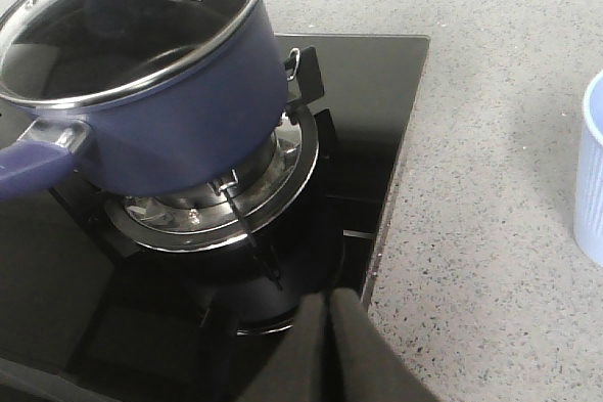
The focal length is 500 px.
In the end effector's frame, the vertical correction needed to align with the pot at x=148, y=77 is 3.7 cm up.
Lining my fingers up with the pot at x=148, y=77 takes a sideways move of 8.8 cm left.
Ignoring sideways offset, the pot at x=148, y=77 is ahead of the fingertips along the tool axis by 15.5 cm.
